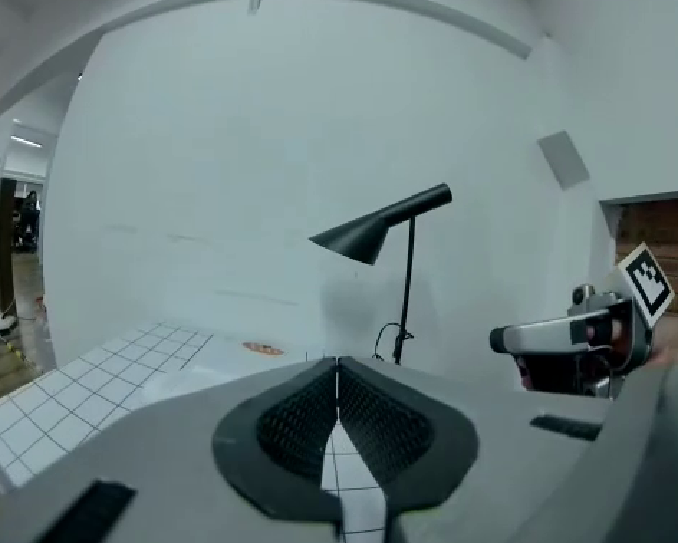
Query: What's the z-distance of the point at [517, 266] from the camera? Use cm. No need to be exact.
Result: It's 69 centimeters away.
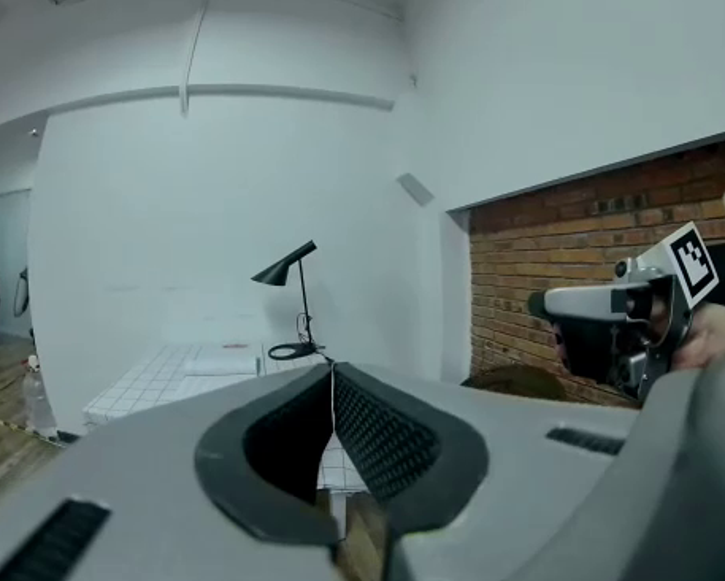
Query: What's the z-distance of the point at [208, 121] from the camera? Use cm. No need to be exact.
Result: It's 92 centimeters away.
